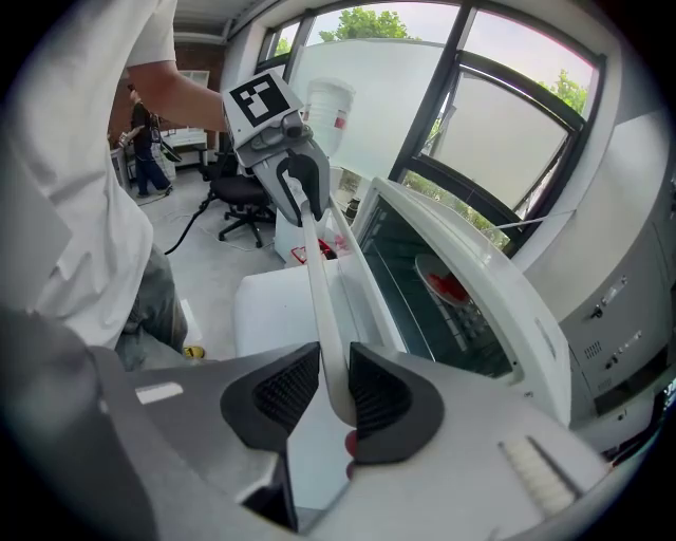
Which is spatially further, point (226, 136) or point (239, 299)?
point (226, 136)

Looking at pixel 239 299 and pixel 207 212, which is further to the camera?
pixel 207 212

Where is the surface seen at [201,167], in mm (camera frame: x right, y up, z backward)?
(-1396, 1032, -1230)

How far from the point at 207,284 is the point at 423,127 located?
1.79m

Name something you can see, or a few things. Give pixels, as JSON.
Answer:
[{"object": "bar", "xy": [322, 306]}]

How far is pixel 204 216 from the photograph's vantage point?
1.45 metres

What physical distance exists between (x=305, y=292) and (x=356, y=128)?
137.7cm

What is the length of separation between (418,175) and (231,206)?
72.25 inches

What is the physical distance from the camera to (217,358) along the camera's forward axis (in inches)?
28.39

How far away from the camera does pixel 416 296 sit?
35.0cm

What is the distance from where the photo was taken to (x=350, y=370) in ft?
0.33

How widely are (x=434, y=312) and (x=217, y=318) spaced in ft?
3.75

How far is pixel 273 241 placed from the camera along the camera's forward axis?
1.45m

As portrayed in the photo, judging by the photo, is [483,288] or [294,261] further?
[294,261]

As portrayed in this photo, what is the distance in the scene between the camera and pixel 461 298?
26.7cm

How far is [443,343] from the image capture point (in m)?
0.27

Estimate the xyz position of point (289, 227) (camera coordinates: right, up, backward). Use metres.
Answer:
(-0.318, 0.273, -1.110)

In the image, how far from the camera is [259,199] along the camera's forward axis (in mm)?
1150
